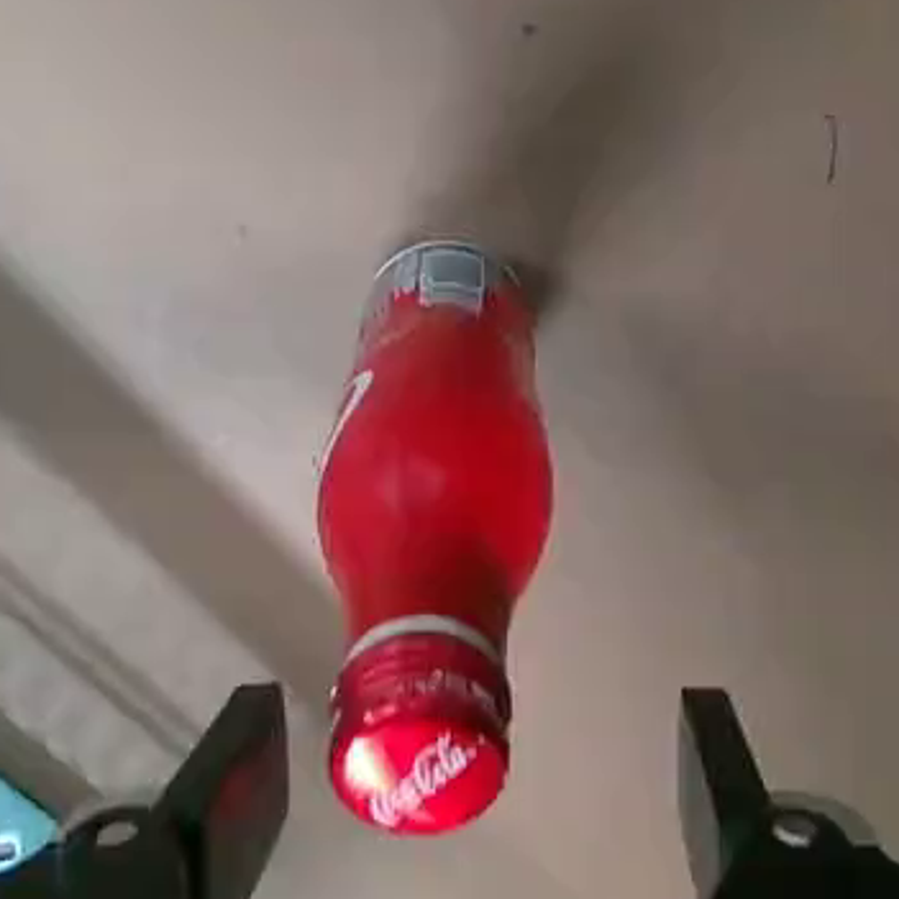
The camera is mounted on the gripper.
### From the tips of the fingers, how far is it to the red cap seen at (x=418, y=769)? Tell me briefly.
Measured from the fingertips, the red cap seen at (x=418, y=769) is 14 mm away.

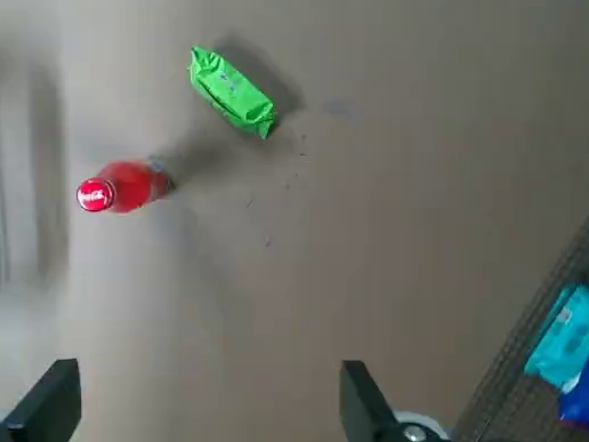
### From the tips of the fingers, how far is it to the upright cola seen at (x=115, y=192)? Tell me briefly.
Measured from the fingertips, the upright cola seen at (x=115, y=192) is 259 mm away.

